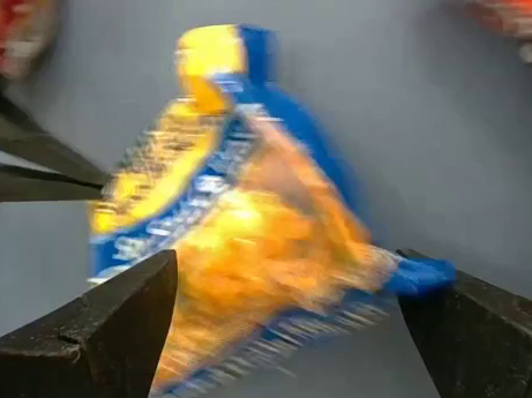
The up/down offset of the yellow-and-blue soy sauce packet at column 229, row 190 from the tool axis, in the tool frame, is 0.8 inches up.
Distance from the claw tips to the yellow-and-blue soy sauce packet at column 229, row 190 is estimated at 1 inch.
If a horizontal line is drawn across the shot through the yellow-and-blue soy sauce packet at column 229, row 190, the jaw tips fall below it.
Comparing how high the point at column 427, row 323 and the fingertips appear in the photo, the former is lower.
